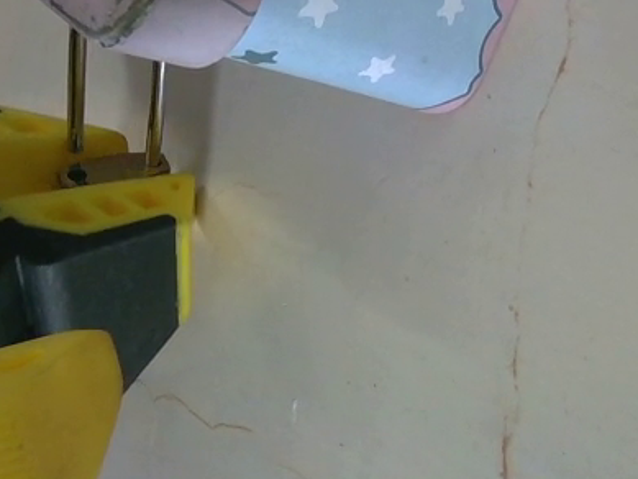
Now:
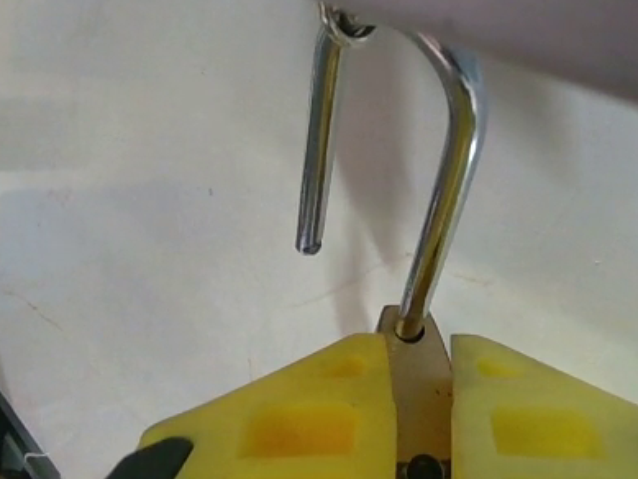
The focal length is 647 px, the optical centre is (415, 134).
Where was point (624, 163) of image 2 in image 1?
[355, 112]
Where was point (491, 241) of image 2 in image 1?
[285, 169]
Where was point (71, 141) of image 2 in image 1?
hidden
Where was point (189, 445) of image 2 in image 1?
on the gripper
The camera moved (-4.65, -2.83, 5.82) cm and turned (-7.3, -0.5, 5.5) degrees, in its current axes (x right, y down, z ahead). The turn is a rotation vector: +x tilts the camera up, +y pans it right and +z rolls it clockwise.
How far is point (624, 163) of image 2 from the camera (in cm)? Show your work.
Match in image 1: (355, 112)
Lens distortion: small
Corrected for the turn = (355, 112) rotated by (7.3, 0.5, -5.5) degrees = (354, 35)
Parallax in x = 354 - 624 = -270 px
Pixels from centre = 354 - 415 = -61 px
Depth = (focal length * move right - pixels from centre * move ahead) / parallax = (647 * (-4.65) - (-61) * 5.82) / (-270) = (-3008.55 - (-355.02)) / (-270) = -2653.53 / (-270) = 9.8 cm
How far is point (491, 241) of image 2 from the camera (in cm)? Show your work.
Match in image 1: (285, 169)
Lens distortion: small
Corrected for the turn = (285, 169) rotated by (7.3, 0.5, -5.5) degrees = (291, 99)
Parallax in x = 291 - 491 = -200 px
Pixels from centre = 291 - 415 = -124 px
Depth = (focal length * move right - pixels from centre * move ahead) / parallax = (647 * (-4.65) - (-124) * 5.82) / (-200) = (-3008.55 - (-721.68)) / (-200) = -2286.87 / (-200) = 11.4 cm
